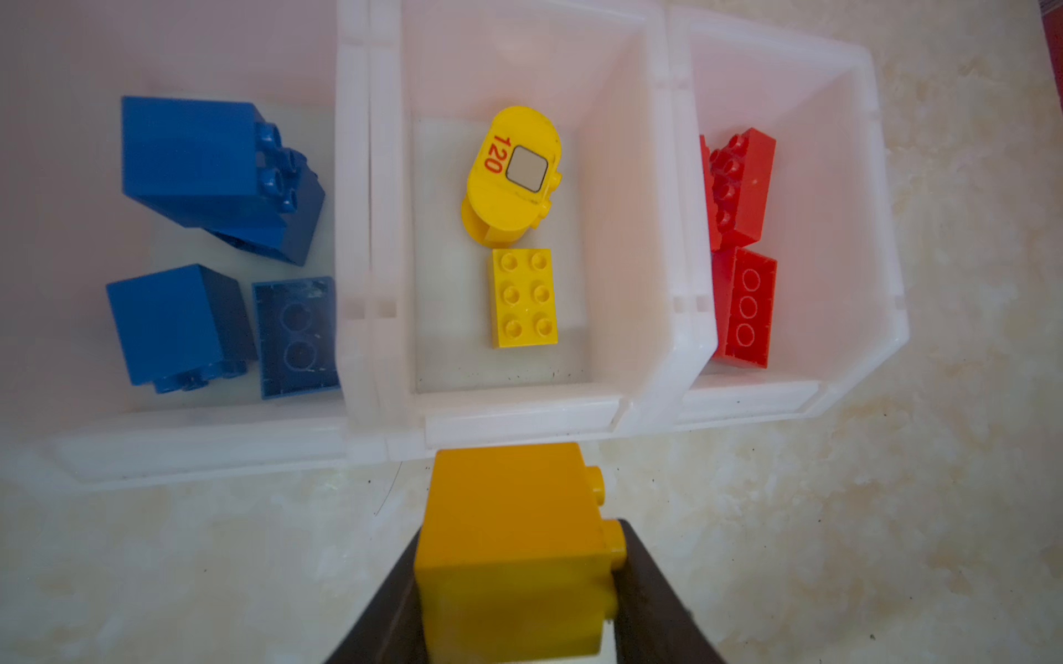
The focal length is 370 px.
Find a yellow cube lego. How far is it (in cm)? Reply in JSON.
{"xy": [522, 268], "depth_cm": 19.3}
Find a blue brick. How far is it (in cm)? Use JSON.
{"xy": [208, 167], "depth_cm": 12.7}
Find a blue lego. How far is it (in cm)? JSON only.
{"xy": [179, 312], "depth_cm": 14.8}
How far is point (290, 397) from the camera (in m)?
0.166
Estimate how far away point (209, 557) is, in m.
0.170
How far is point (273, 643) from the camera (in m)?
0.172
